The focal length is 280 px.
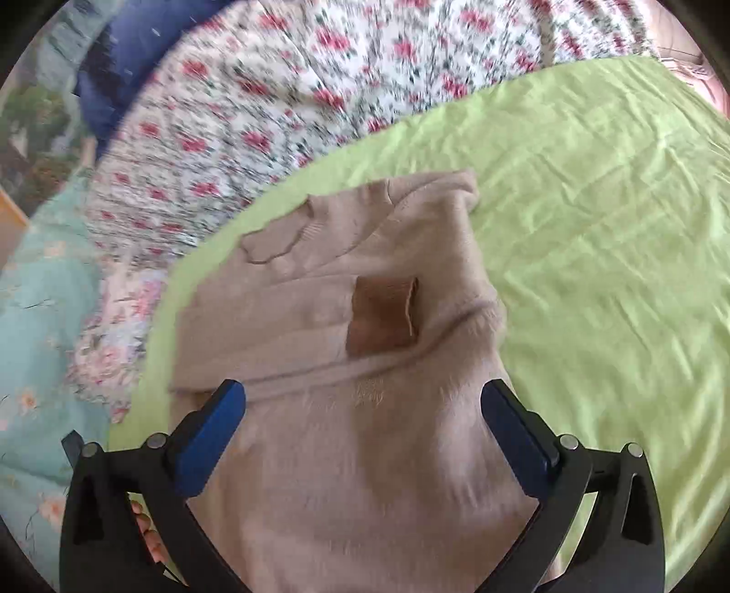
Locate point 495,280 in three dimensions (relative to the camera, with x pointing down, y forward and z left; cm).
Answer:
(-1.6, 20.0, -10.2)

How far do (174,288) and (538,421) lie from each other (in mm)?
667

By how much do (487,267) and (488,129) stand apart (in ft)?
0.63

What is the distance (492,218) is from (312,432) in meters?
0.24

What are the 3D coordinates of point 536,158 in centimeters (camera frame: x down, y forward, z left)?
(-14.2, 21.4, -17.3)

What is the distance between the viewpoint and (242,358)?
297 mm

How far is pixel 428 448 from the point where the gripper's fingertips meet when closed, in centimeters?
7.6

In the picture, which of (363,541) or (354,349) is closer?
(363,541)

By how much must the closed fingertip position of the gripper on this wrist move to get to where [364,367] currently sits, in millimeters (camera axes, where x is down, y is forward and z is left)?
(16, 89, -1)

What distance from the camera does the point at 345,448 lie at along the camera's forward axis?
0.20 m

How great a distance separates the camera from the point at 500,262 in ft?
0.67

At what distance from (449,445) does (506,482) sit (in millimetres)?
44

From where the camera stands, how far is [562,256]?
0.17 m

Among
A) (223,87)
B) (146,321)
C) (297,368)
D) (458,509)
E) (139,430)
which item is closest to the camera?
(458,509)

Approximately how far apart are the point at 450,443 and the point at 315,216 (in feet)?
0.97

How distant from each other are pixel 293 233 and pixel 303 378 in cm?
19.8

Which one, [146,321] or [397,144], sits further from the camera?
[146,321]

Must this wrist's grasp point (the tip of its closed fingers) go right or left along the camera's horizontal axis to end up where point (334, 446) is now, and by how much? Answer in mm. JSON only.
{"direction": "left", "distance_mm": 23}

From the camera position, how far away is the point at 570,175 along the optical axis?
18.5 centimetres

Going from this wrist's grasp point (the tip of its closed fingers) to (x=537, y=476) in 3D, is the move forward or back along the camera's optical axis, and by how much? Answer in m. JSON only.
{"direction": "back", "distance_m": 0.072}

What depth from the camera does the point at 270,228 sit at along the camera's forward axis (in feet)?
1.29

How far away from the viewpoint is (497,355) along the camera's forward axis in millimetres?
155

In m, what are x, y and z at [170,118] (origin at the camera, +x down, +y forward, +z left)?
(-0.312, 0.321, 0.327)

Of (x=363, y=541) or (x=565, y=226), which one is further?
(x=565, y=226)

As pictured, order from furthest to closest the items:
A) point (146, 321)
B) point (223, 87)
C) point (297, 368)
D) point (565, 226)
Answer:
point (146, 321) > point (223, 87) > point (297, 368) > point (565, 226)

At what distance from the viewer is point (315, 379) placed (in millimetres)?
239

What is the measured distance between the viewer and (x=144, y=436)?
37.9 centimetres
